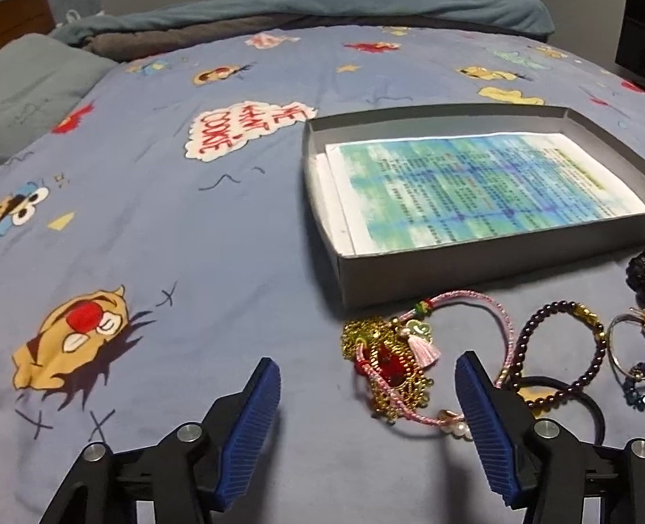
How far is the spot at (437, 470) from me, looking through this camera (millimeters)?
Estimated at 116 millimeters.
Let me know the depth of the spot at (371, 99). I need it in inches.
15.9 inches from the camera.
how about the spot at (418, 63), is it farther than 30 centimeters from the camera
Yes.
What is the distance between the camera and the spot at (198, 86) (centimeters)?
Maybe 53.0 centimeters.
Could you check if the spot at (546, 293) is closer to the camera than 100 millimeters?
No.
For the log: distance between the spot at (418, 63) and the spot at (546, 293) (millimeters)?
Approximately 544 millimeters.
